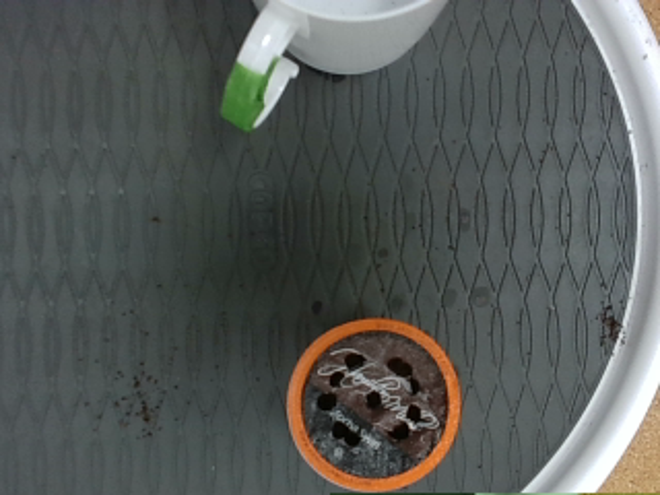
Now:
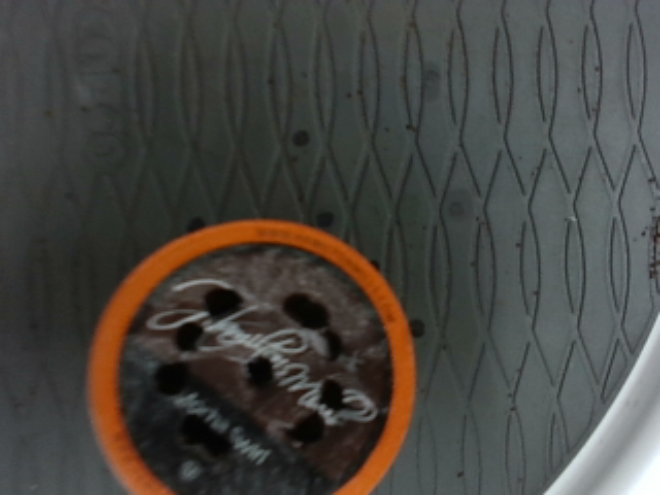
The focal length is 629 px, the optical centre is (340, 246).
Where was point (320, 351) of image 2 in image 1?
[407, 389]
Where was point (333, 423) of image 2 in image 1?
[414, 429]
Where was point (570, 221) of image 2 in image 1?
[550, 309]
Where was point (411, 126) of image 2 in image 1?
[451, 247]
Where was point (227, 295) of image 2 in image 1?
[357, 358]
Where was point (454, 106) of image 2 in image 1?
[479, 235]
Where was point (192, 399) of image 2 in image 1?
[338, 413]
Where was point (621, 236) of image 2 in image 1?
[583, 319]
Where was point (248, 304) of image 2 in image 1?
[368, 362]
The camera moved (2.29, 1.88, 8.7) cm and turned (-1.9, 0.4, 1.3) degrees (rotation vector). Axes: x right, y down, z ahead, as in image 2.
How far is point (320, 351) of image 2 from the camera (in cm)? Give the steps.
Match in image 1: (407, 389)
Lens distortion: small
With the camera's turn undone = (407, 389) rotated by (1.9, -0.4, -1.3) degrees = (405, 366)
Disparity in x = 405 - 320 = 85 px
Pixels from centre = 405 - 340 = 65 px
Depth = (focal length · move right - pixels from centre · move ahead) / disparity = (629 · 2.29 - 65 · 8.7) / 85 = (1440.41 - 565.5) / 85 = 874.91 / 85 = 10.3 cm
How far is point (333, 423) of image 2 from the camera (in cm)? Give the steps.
Match in image 1: (414, 429)
Lens distortion: small
With the camera's turn undone = (414, 429) rotated by (1.9, -0.4, -1.3) degrees = (413, 405)
Disparity in x = 413 - 333 = 80 px
Pixels from centre = 413 - 340 = 73 px
Depth = (focal length · move right - pixels from centre · move ahead) / disparity = (629 · 2.29 - 73 · 8.7) / 80 = (1440.41 - 635.1) / 80 = 805.31 / 80 = 10.1 cm
